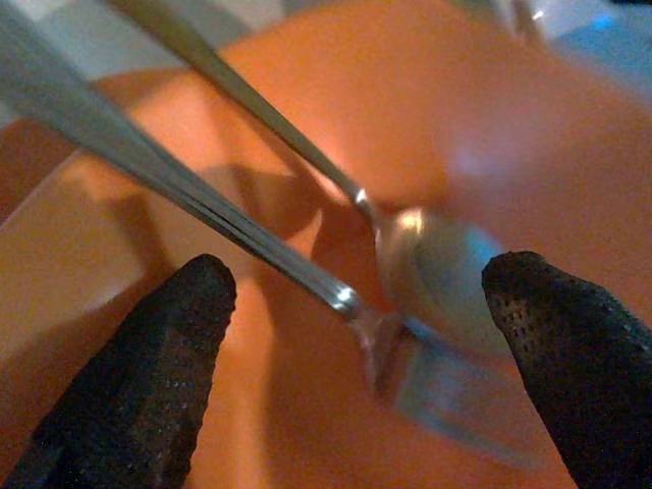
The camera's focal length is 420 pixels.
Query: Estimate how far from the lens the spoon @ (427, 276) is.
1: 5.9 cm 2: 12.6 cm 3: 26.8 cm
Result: 2
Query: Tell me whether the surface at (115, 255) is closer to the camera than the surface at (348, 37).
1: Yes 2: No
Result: 1
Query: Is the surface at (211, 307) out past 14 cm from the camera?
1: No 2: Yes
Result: 1
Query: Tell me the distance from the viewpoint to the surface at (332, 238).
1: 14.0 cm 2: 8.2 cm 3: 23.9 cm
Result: 1
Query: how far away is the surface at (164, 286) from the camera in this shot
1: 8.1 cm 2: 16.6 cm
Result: 1
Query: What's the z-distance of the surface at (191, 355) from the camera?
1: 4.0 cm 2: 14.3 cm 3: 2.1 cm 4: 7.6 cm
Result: 4
